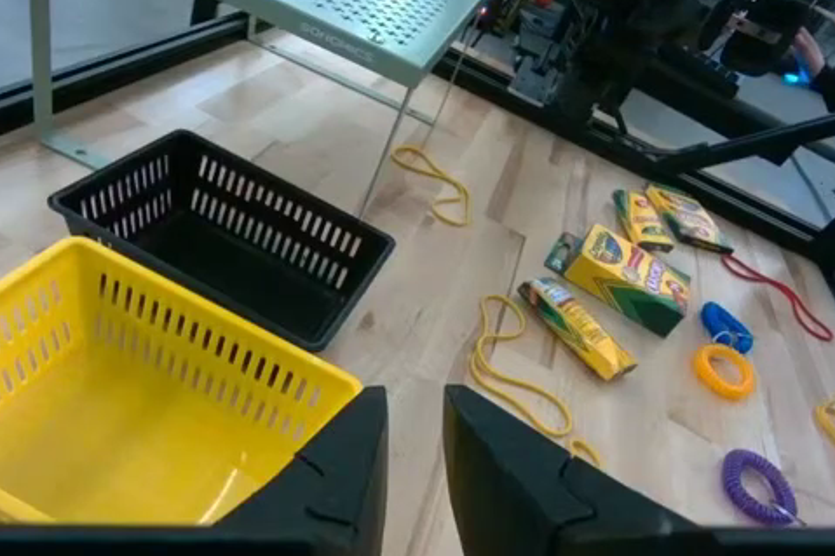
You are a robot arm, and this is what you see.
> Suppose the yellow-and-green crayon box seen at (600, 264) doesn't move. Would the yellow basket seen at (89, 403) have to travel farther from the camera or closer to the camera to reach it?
farther
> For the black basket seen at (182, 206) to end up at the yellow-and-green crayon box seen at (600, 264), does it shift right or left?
right
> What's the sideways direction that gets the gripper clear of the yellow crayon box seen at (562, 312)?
left
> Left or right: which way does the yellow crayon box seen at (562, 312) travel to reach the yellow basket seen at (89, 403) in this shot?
left
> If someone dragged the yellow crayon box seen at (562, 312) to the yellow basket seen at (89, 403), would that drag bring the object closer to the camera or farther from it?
closer
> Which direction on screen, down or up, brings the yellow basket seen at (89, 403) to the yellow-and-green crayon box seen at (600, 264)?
up
